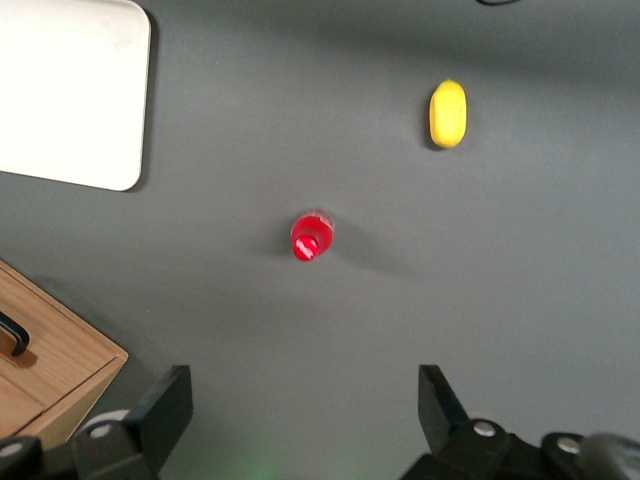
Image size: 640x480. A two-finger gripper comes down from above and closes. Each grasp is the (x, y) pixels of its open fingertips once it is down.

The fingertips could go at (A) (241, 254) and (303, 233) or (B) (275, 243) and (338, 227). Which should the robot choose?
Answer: B

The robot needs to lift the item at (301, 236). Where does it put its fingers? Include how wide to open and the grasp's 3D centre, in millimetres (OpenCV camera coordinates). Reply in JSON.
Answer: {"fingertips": [[281, 244], [335, 238]], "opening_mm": 61, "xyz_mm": [-19, 1, 431]}

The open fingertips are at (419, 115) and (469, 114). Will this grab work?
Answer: Yes

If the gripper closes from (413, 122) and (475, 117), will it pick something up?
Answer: Yes

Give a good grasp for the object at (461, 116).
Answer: [[419, 118], [468, 117]]

